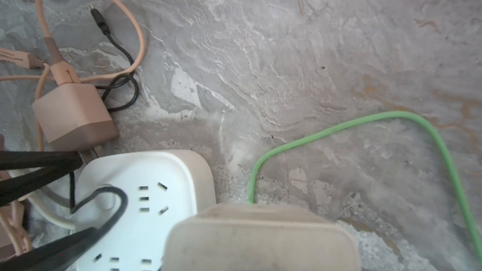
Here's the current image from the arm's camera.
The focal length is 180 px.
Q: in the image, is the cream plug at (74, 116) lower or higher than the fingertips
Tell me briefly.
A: The cream plug at (74, 116) is higher in the image.
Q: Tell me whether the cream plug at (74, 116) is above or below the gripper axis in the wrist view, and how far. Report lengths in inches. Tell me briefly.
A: Shift 1.2 in up to line up.
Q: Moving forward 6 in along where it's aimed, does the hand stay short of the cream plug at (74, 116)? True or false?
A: false
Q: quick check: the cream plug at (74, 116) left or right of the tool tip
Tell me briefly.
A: Pretty sure it's left.
